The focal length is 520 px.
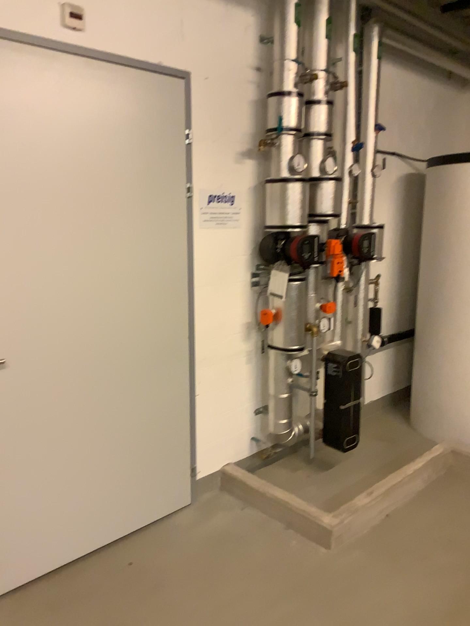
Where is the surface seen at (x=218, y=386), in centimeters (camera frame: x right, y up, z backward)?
(-9, -45, -294)

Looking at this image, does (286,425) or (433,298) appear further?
(433,298)

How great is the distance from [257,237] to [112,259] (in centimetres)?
93

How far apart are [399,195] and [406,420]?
176 centimetres

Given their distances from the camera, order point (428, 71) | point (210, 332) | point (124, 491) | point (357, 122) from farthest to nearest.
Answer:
1. point (428, 71)
2. point (357, 122)
3. point (210, 332)
4. point (124, 491)

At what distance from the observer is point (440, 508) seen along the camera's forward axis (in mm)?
2818

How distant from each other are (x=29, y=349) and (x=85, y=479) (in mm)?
691

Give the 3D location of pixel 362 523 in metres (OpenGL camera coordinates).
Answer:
(0.65, -1.11, -2.64)

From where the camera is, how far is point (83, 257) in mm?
2240

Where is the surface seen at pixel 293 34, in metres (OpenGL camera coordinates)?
(0.31, 1.40, -2.67)

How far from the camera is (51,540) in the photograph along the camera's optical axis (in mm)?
2307

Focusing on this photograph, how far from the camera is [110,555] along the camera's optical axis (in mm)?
2469

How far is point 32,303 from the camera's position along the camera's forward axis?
2105 millimetres

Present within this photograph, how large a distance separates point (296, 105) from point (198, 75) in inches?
20.9

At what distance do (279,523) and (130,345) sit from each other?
1.20 m

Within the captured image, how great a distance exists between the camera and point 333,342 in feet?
10.7

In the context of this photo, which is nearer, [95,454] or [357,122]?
[95,454]

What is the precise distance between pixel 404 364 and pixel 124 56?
3266 mm

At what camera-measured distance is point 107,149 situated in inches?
88.7

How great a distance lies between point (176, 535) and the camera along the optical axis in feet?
8.54

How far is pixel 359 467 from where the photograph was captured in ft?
10.7

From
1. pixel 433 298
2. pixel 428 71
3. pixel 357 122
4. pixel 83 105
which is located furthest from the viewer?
pixel 428 71
